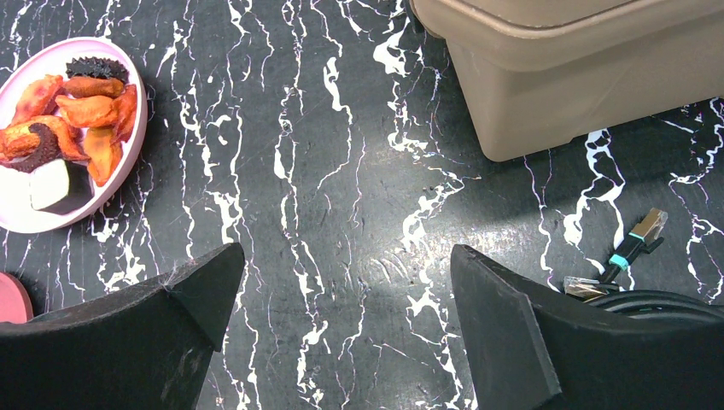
> How far must I push the gripper forward so the fingertips line up with the orange-red food seen at x=91, y=111?
20.7 cm
> how much left or right till im lined up with the pink plate seen at x=21, y=219
31.2 cm left
> Which side of the fingers is the large tan toolbox seen at x=531, y=68 on, and how far over?
6.1 cm right
